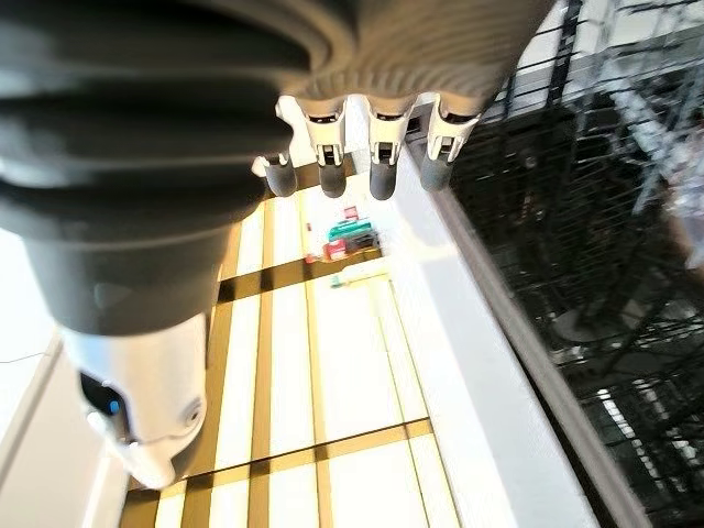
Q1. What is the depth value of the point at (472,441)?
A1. Around 8.9 inches

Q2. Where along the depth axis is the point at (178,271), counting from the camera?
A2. Around 2.6 inches

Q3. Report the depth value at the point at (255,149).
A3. Around 2.5 inches

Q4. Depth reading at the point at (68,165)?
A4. Around 1.9 inches

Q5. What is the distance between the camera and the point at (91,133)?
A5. Around 1.9 inches

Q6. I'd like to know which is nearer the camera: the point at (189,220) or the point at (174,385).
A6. The point at (189,220)

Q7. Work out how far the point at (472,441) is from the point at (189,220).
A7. Around 9.1 inches

